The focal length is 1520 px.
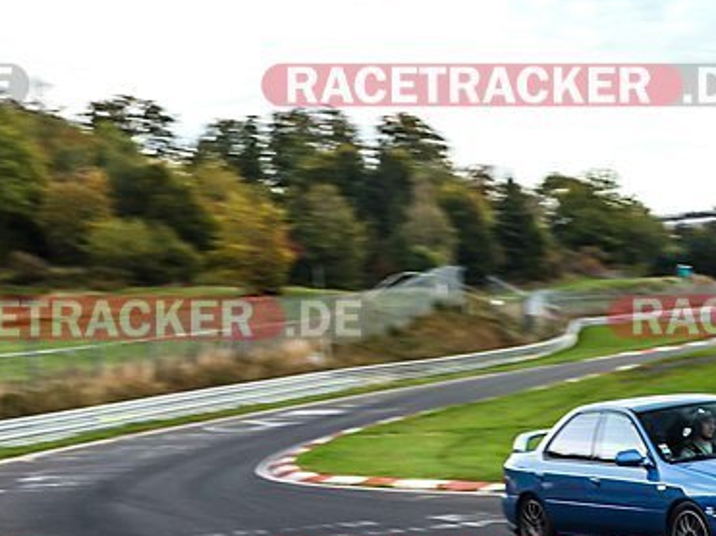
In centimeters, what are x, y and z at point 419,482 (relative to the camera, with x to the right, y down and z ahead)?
(88, 308, 2166)

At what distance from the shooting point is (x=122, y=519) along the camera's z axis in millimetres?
18696

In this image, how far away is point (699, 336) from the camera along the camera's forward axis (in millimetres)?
61590

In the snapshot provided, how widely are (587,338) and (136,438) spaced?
1354 inches

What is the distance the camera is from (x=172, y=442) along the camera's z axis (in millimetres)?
33189

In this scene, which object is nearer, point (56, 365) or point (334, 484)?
point (334, 484)

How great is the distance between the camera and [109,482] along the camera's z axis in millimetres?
24238

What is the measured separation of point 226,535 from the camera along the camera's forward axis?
16630mm

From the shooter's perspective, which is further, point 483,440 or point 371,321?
point 371,321

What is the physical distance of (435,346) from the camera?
59012 mm

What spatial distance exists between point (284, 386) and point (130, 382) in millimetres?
5223

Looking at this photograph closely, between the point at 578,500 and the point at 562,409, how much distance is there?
22925 mm

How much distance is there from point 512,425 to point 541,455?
1964cm

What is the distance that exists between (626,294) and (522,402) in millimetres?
39935

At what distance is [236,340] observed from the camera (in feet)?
158

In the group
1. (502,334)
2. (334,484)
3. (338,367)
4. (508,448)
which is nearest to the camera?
(334,484)

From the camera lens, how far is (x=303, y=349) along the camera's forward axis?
2022 inches

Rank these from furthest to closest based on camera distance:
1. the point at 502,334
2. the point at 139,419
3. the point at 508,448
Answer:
the point at 502,334 > the point at 139,419 > the point at 508,448

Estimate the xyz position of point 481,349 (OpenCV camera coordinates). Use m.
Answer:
(4.91, 3.26, 60.44)

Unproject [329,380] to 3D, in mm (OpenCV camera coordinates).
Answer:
(-901, 3541, 47846)

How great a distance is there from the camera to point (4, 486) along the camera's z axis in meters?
24.7

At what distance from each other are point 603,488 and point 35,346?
37.7 metres

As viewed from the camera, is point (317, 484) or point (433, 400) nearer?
point (317, 484)
